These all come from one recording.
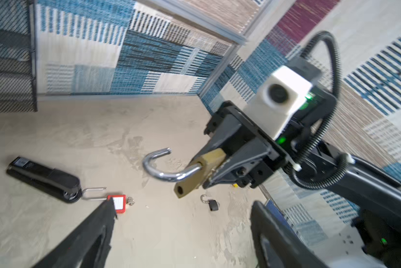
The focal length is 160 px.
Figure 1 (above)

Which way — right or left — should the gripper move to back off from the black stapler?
right
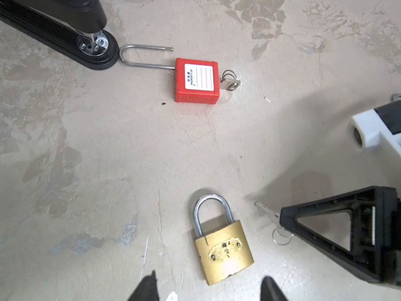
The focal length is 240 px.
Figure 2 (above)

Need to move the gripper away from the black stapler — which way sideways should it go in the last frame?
right
